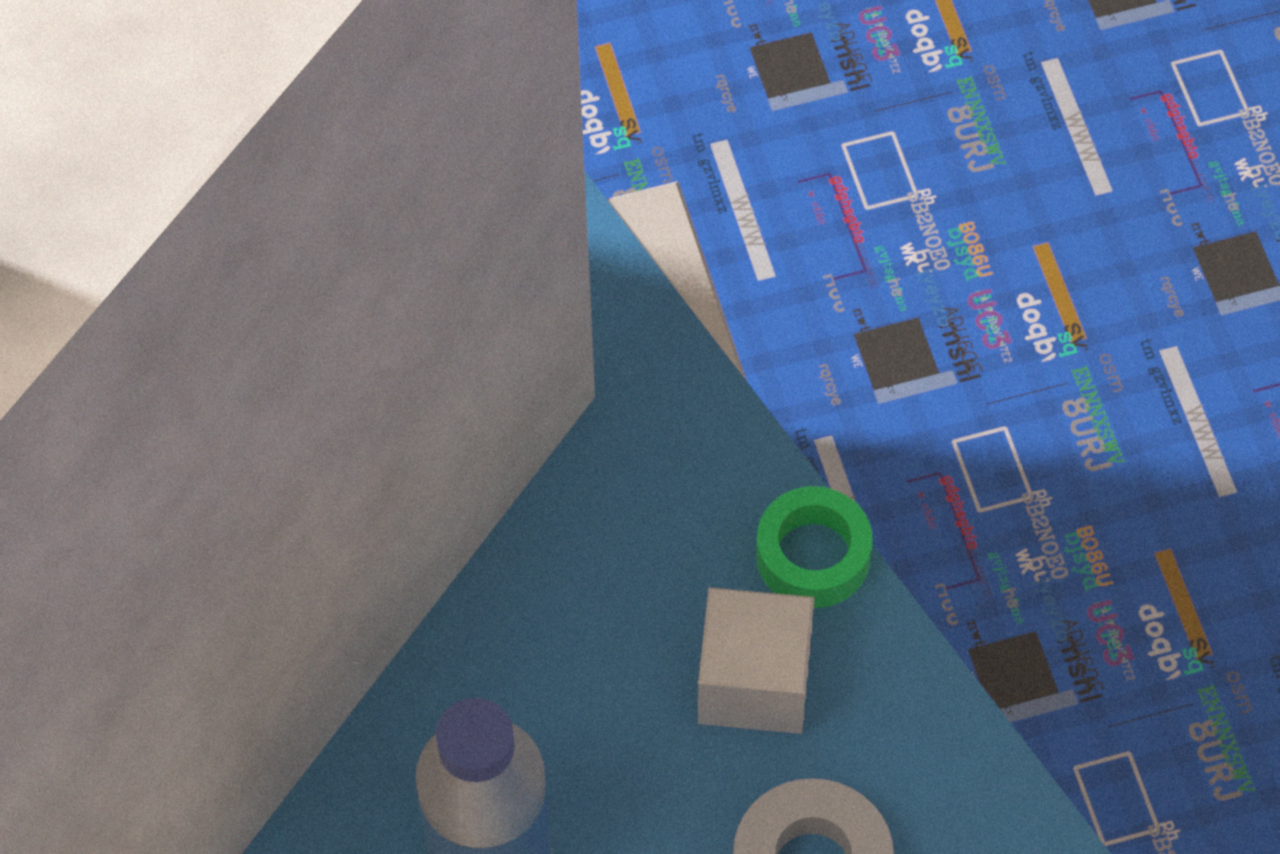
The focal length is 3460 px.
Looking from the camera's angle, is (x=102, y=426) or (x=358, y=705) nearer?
(x=102, y=426)

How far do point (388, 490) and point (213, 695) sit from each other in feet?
0.37

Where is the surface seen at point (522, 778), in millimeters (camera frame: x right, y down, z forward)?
(-46, 138, 1360)

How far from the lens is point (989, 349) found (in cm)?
247.2

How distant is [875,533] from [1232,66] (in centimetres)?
47.7

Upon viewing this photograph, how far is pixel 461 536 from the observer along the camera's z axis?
150.1 centimetres

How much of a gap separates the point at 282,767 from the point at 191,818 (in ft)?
0.24

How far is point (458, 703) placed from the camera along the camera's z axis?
134.5cm

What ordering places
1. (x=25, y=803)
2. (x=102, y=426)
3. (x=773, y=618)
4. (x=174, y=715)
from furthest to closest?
(x=773, y=618) > (x=174, y=715) > (x=25, y=803) > (x=102, y=426)

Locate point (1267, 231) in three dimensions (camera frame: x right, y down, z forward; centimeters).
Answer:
(45.6, -14.2, 251.6)

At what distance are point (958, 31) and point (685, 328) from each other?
1074 mm

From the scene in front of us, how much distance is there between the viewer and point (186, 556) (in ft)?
4.07

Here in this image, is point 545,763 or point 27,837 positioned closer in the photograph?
point 27,837

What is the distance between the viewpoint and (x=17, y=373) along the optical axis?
3.483ft

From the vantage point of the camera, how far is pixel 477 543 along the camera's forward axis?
1.53 meters

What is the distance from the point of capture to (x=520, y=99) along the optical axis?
1.29 m

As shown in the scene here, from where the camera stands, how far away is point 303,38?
111.9cm
